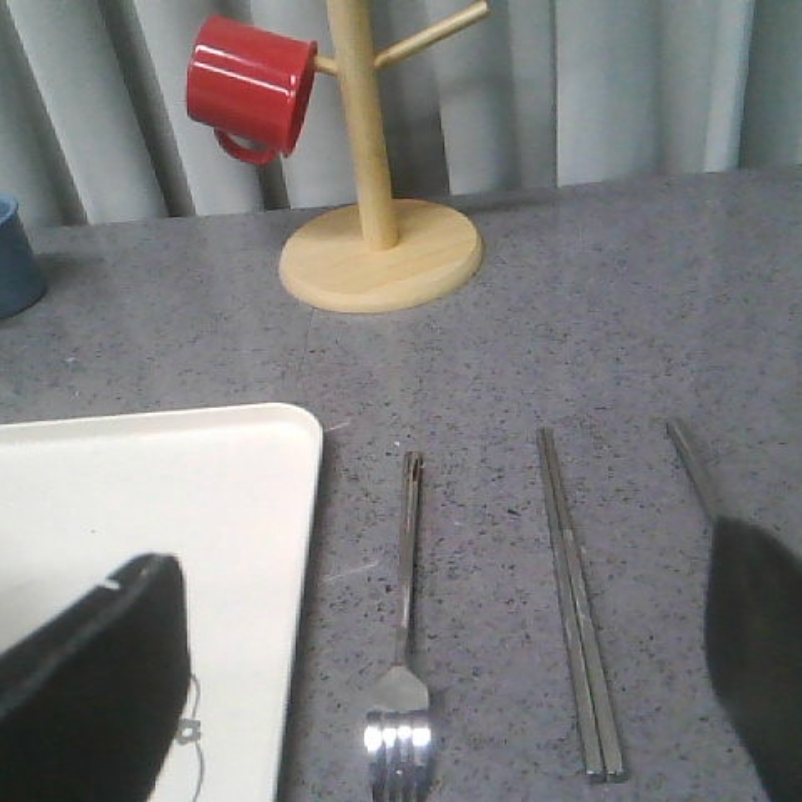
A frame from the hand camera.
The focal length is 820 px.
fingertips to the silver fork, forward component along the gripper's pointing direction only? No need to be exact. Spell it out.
Fifteen centimetres.
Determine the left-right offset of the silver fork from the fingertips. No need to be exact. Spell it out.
Left by two centimetres.
